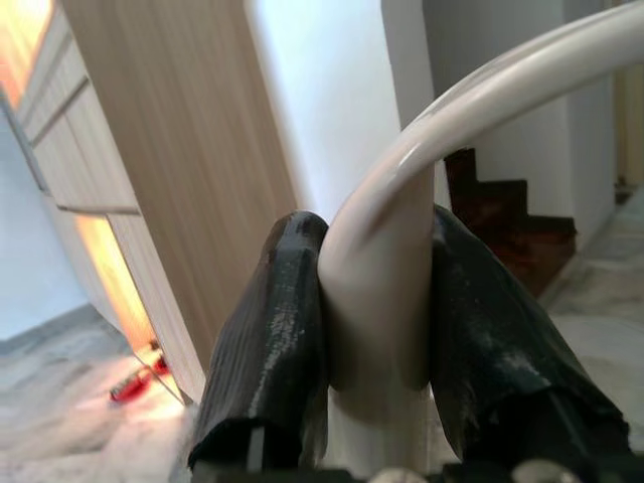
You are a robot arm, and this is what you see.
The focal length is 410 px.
**Question:** I want to know how far the point at <111, 198> is from the camera. Report lengths in centimeters.
**Answer:** 110.9 cm

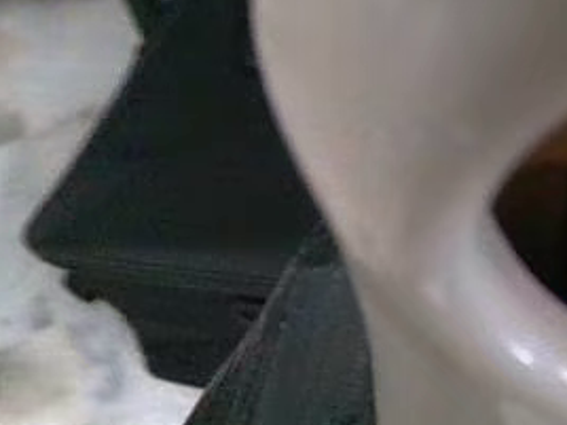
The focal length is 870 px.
**Question:** I want to know how far the point at <527, 64> is from the camera. Report lengths in centimeters.
**Answer:** 5.4 cm

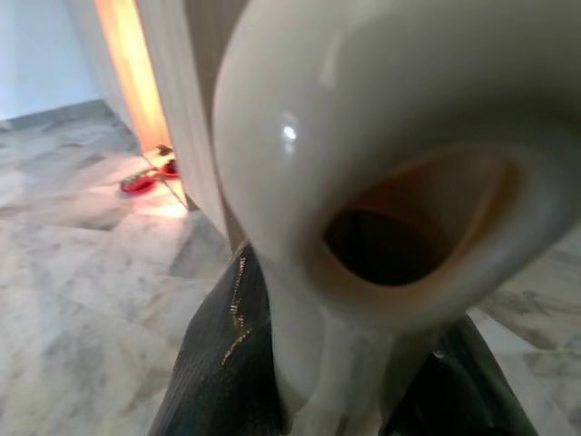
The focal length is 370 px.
**Question:** I want to know how far the point at <493, 361> is from the camera. Report lengths in centimeters.
**Answer:** 6.6 cm

